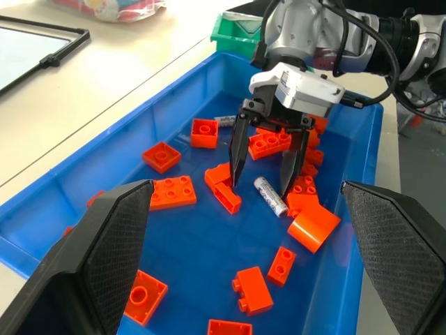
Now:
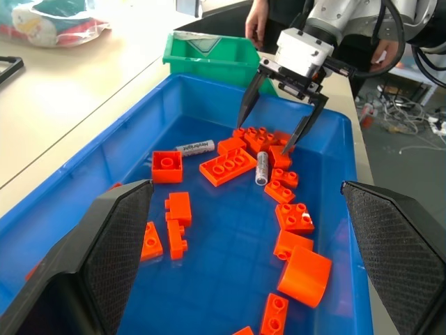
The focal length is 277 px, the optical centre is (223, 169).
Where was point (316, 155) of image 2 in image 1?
[346, 139]
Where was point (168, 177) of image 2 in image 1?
[205, 142]
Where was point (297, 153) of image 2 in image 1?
[327, 135]
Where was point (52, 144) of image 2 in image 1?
[110, 105]
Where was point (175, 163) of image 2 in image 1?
[212, 131]
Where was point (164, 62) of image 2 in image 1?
[212, 40]
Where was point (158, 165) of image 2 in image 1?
[197, 131]
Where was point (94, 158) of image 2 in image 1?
[145, 116]
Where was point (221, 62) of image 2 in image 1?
hidden
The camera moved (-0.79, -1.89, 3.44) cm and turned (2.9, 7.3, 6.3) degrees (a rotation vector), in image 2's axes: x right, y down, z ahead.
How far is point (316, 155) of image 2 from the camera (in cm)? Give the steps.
Match in image 1: (346, 139)
Lens distortion: small
Without the rotation = (346, 139) rotated by (-2.9, -7.3, -6.3) degrees = (302, 143)
Shift in x = 302 - 316 = -14 px
Pixels from centre = 302 - 223 = 79 px
Depth = (focal length · move right - pixels from centre · move ahead) / shift = (277 · (-0.79) - 79 · 3.44) / (-14) = (-218.83 - 271.76) / (-14) = -490.59 / (-14) = 35.0 cm
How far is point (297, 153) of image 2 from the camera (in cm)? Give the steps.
Match in image 1: (327, 135)
Lens distortion: small
Without the rotation = (327, 135) rotated by (-2.9, -7.3, -6.3) degrees = (285, 141)
Shift in x = 285 - 297 = -12 px
Pixels from centre = 285 - 223 = 62 px
Depth = (focal length · move right - pixels from centre · move ahead) / shift = (277 · (-0.79) - 62 · 3.44) / (-12) = (-218.83 - 213.28) / (-12) = -432.11 / (-12) = 36.0 cm
